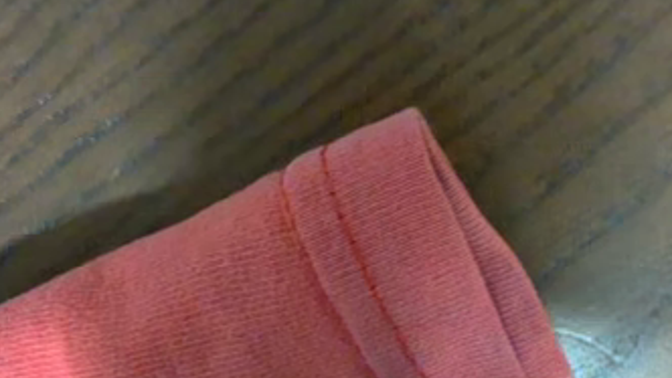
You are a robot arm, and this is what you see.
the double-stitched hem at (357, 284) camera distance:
9.2 cm
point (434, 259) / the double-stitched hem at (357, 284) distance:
1.1 cm
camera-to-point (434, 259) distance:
9.1 cm
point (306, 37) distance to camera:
9.8 cm
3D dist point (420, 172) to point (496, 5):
2.7 cm
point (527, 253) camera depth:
9.9 cm
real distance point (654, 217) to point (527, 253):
2.0 cm
